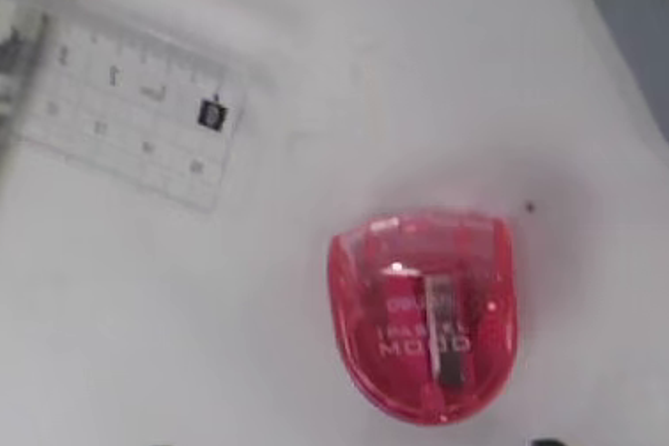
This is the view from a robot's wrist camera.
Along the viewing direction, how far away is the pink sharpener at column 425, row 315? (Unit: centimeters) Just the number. 17
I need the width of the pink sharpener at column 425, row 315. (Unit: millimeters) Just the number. 36
